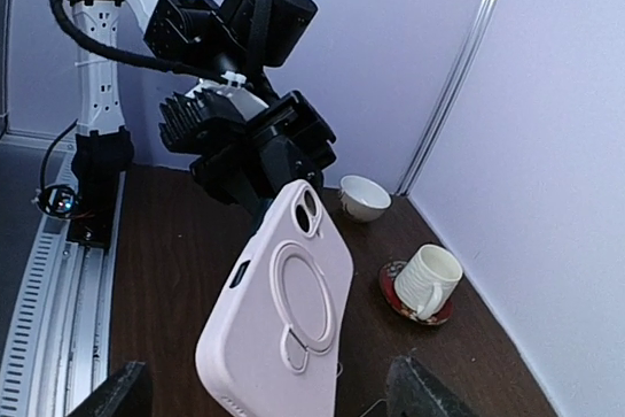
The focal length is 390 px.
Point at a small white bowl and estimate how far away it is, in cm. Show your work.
Location: (364, 198)
Endpoints: (342, 178), (379, 216)
Size in pixels = √((379 − 342)² + (216 − 178)²) = 53 px
Physical size ≈ 11.5 cm
Distance from the camera = focal length × physical size ÷ size in pixels = 390 × 11.5 ÷ 53 = 84.6 cm
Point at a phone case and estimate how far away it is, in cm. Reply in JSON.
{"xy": [270, 341], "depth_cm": 13.9}
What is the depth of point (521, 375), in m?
0.534
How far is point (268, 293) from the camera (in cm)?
15.5
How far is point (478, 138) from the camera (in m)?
0.811
